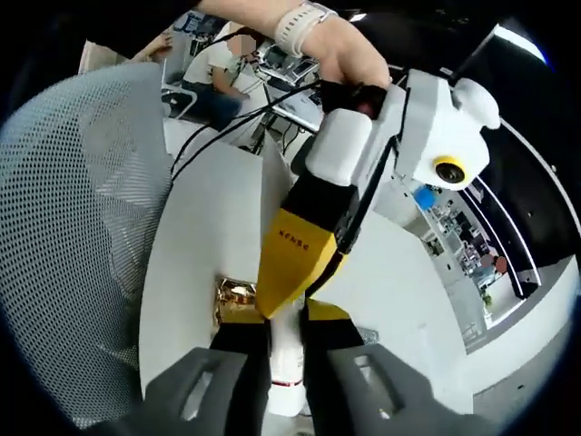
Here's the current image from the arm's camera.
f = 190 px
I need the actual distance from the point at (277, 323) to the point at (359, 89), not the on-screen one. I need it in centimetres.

13.1 cm or so.

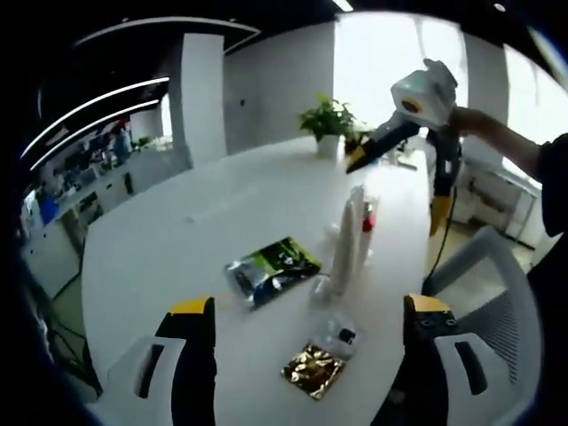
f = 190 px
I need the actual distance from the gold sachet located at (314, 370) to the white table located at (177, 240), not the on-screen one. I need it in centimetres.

43.1 cm or so.

